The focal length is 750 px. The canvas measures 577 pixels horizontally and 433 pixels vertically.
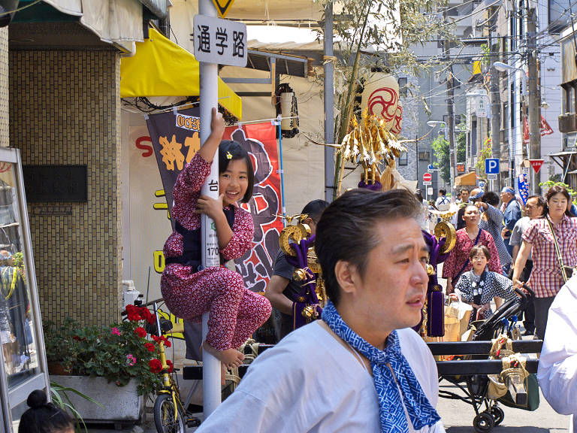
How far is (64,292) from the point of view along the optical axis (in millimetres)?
6715

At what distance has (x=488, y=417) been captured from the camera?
6887 mm

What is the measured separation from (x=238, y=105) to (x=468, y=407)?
483cm

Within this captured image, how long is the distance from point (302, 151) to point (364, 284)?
1196cm

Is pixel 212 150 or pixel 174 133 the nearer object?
pixel 212 150

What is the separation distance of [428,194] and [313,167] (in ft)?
141

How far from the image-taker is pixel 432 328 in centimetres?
535

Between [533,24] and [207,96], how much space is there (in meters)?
23.1

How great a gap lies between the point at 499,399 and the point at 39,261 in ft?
14.0

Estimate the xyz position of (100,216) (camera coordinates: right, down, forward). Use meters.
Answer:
(-1.68, 0.00, 6.73)

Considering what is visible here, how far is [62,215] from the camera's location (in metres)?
6.76

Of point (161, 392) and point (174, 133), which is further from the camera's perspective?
point (174, 133)

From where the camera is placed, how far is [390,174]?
742cm

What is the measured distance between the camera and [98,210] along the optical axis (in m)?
6.73

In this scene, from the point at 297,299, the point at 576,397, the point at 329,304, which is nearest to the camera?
the point at 329,304

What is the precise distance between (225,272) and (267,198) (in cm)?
476

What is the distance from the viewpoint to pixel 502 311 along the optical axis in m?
7.20

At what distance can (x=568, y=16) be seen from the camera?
3747 cm

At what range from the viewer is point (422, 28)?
1274cm

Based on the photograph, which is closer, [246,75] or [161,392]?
[161,392]

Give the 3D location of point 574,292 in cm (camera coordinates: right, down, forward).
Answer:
(121, 32, 320)

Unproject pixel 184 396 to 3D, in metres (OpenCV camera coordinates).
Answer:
(-1.02, 1.77, 7.40)

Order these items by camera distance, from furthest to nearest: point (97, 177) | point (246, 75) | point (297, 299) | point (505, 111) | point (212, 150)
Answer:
1. point (505, 111)
2. point (246, 75)
3. point (97, 177)
4. point (297, 299)
5. point (212, 150)
